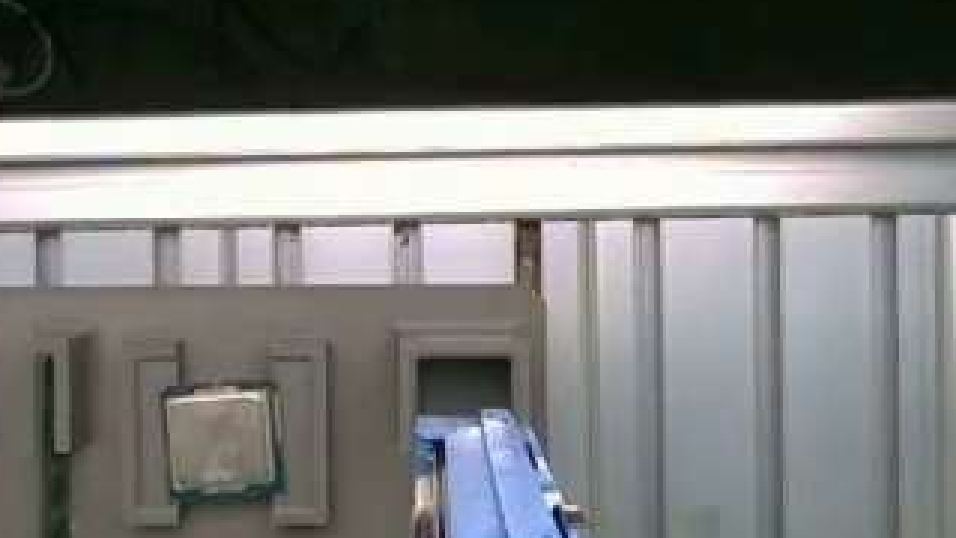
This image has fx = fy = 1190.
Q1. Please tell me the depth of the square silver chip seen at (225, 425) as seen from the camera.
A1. It's roughly 14.6 in from the lens.

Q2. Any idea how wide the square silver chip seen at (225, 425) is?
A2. Something like 1.4 in.

